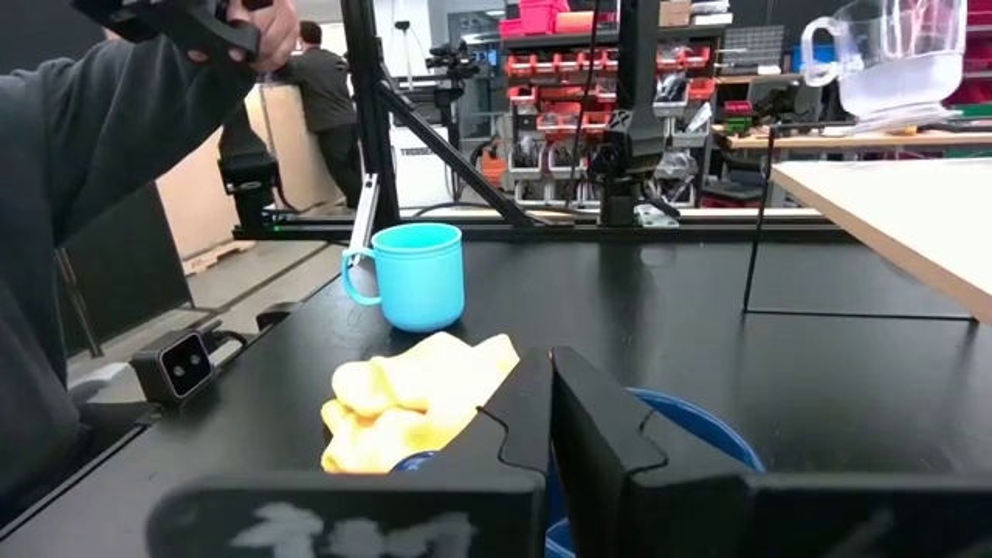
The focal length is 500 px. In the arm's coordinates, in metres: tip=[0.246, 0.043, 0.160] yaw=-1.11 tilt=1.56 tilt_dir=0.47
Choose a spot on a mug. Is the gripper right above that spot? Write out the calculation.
Mug: at (414, 253)
Where the gripper would land: below the image
Gap right in the image ≈ -0.096 m
Gap up in the image ≈ 0.345 m
Image right, in the arm's axes = (cos(yaw), sin(yaw)) = (cos(-1.11), sin(-1.11)) = (0.445, -0.896)
Image up, in the arm's axes = (-sin(yaw), cos(yaw)) = (0.896, 0.445)
Move = gap right * image right + gap up * image up = -0.096 * (0.445, -0.896) + 0.345 * (0.896, 0.445) = (0.266, 0.240) m
Goal = tip + move = (0.246, 0.043) + (0.266, 0.240) = (0.512, 0.283) m
Length of the move = sqrt(0.266^2 + 0.240^2) = 0.358 m
Lined up (within 0.02 m)? 0.358 >= 0.02, so no
